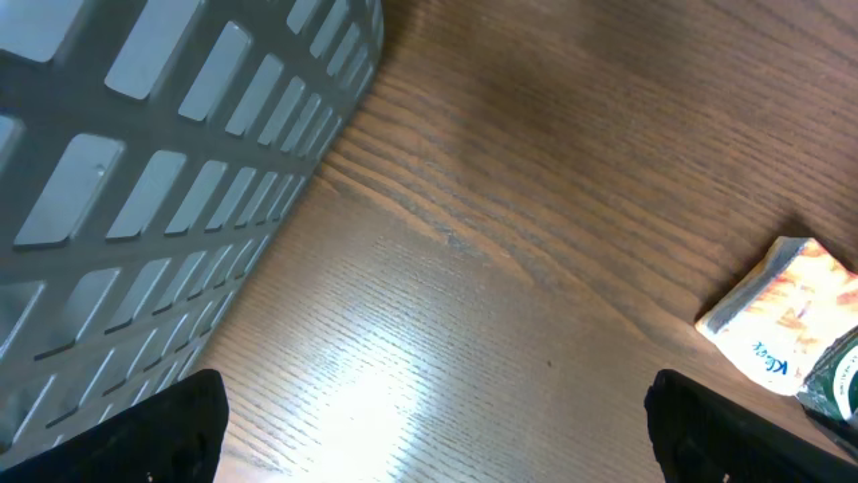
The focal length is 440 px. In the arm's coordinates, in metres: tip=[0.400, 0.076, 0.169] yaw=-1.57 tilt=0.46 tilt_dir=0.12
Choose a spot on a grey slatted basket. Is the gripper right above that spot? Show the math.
Grey slatted basket: at (180, 99)
Spot straight below the gripper: (448, 295)
Gap right in the picture ~ -0.068 m
Gap up in the picture ~ 0.070 m
Picture right, in the arm's axes = (cos(yaw), sin(yaw)) = (cos(-1.57), sin(-1.57)) = (0.001, -1.000)
Picture up, in the arm's axes = (-sin(yaw), cos(yaw)) = (1.000, 0.001)
Move = gap right * picture right + gap up * picture up = -0.068 * (0.001, -1.000) + 0.070 * (1.000, 0.001) = (0.070, 0.068) m
Target = tip + move = (0.400, 0.076) + (0.070, 0.068) = (0.470, 0.144) m
Distance to move = sqrt(0.070**2 + 0.068**2) = 0.098 m
Lined up (within 0.02 m)? 0.098 >= 0.02, so no
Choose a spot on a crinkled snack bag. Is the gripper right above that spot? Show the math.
Crinkled snack bag: at (787, 310)
Spot straight below the gripper: (448, 295)
Gap right in the picture ~ 0.183 m
Gap up in the picture ~ -0.002 m
Picture right, in the arm's axes = (cos(yaw), sin(yaw)) = (cos(-1.57), sin(-1.57)) = (0.001, -1.000)
Picture up, in the arm's axes = (-sin(yaw), cos(yaw)) = (1.000, 0.001)
Move = gap right * picture right + gap up * picture up = 0.183 * (0.001, -1.000) + (-0.002) * (1.000, 0.001) = (-0.002, -0.183) m
Target = tip + move = (0.400, 0.076) + (-0.002, -0.183) = (0.398, -0.107) m
Distance to move = sqrt((-0.002)**2 + (-0.183)**2) = 0.183 m
Lined up (within 0.02 m)? 0.183 >= 0.02, so no
